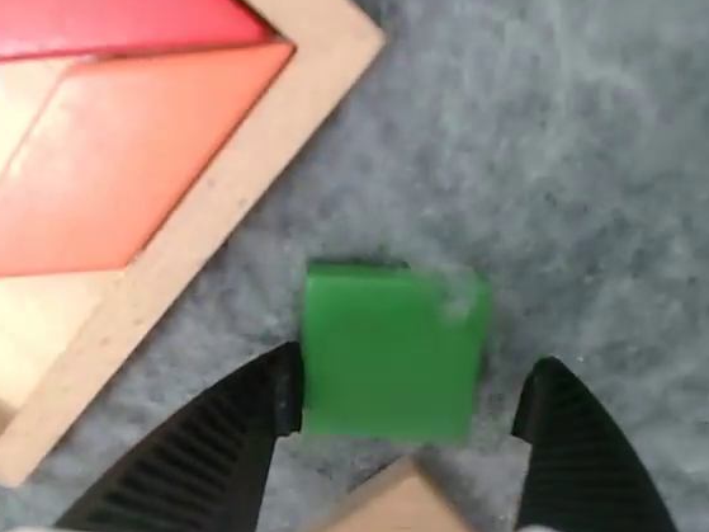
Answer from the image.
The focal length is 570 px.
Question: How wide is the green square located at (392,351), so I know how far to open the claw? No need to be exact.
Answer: ~4 cm

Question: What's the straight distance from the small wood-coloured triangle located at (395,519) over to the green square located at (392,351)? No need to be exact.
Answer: ~4 cm

